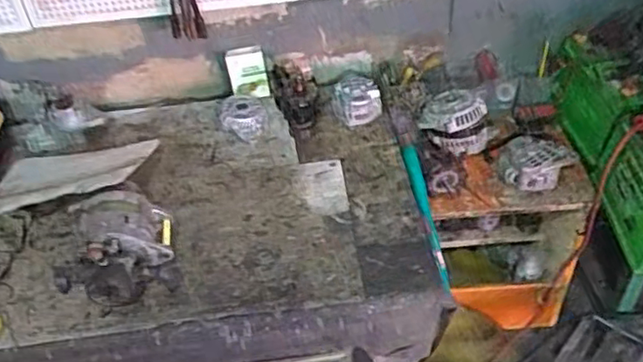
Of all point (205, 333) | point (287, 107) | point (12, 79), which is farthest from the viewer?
point (12, 79)

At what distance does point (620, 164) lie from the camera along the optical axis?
1.374 m

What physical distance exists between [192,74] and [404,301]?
2.817 ft

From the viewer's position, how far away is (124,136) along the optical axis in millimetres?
1561

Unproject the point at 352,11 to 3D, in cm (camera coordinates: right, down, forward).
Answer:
(7.8, -42.5, 155.9)

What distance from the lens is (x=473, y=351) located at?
1.651 m

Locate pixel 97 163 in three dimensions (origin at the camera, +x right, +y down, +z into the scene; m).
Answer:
(-0.514, -0.039, 1.422)

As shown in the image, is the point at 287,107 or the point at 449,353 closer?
the point at 287,107

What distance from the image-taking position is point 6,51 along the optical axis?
1570 mm

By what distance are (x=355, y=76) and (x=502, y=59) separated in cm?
42.5

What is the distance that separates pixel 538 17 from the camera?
5.388 ft

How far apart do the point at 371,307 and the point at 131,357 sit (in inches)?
17.71

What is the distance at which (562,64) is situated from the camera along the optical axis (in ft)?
5.298

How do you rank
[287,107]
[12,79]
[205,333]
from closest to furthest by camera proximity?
[205,333], [287,107], [12,79]

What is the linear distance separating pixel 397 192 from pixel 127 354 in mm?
652

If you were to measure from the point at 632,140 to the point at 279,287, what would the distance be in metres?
0.813

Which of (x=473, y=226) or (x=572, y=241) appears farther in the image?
(x=473, y=226)

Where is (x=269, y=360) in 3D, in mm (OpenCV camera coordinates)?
(-99, 343, 1184)

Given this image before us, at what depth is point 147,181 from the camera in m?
1.449

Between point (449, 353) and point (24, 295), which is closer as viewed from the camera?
point (24, 295)

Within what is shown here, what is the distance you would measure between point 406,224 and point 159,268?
50.5 centimetres

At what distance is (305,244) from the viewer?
1268 millimetres

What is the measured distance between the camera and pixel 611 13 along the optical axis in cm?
160.6
